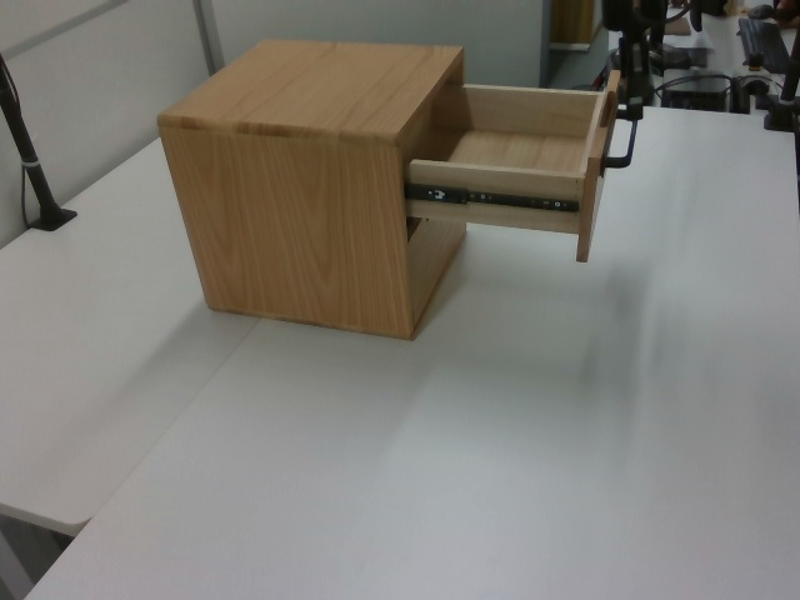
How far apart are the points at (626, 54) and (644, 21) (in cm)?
4.8
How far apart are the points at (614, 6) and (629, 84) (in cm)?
9.5
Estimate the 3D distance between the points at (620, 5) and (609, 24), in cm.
3.0
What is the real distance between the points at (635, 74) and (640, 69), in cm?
0.8
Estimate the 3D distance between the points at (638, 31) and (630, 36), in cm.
1.0
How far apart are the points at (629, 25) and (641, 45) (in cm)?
2.9
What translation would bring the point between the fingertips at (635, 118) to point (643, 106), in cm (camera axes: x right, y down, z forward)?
0.5, -1.1, -1.7
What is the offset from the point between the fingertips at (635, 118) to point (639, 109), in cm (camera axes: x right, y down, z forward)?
-0.2, -0.7, -2.1
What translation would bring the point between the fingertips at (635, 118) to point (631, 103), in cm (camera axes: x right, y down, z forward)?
-1.3, -1.4, -2.5
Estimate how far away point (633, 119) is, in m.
1.027
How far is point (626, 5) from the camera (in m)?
0.916
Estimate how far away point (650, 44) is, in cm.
95.5
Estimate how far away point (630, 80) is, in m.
0.951
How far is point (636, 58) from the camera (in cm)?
93.9
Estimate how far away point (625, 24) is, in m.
0.929
